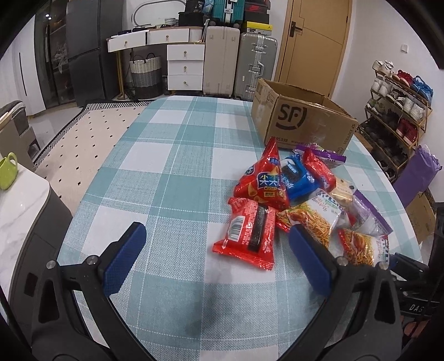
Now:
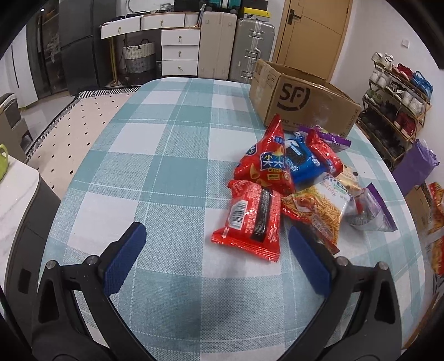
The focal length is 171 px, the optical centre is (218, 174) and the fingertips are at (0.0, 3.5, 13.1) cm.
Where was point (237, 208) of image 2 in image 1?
[236, 222]
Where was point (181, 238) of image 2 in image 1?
[186, 249]
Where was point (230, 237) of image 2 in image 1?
[229, 247]
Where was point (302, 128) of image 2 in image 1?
[299, 147]
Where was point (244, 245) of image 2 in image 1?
[241, 255]
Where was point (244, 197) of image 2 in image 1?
[241, 213]
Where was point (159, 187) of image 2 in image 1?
[167, 203]
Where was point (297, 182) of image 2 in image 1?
[293, 197]
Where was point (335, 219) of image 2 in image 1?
[325, 231]
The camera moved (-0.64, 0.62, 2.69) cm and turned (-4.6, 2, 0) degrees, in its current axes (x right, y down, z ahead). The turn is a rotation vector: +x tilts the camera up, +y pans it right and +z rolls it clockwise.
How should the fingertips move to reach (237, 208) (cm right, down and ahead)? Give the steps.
Match in image 1: (236, 222)
Lens distortion: small
Corrected for the turn = (236, 222) rotated by (4.6, -2, 0) degrees = (230, 207)
Shift in x = 230 - 237 = -7 px, too small to triangulate
Estimated depth ≈ 18.4 cm
Right of the camera ≈ 2.2 cm
Down from the camera ≈ 3.6 cm
From the fingertips = (right, down, depth) - fingertips = (2.2, 3.6, 18.4) - (0.0, 3.5, 13.1) = (2.2, 0.1, 5.3) cm
Between the fingers? no
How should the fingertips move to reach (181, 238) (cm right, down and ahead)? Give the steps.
Match in image 1: (186, 249)
Lens distortion: small
Corrected for the turn = (186, 249) rotated by (4.6, -2, 0) degrees = (181, 234)
Shift in y = 234 - 238 = -4 px, too small to triangulate
Estimated depth ≈ 18.1 cm
Right of the camera ≈ -4.1 cm
Down from the camera ≈ 7.3 cm
From the fingertips = (right, down, depth) - fingertips = (-4.1, 7.3, 18.1) - (0.0, 3.5, 13.1) = (-4.1, 3.8, 5.0) cm
Between the fingers? no
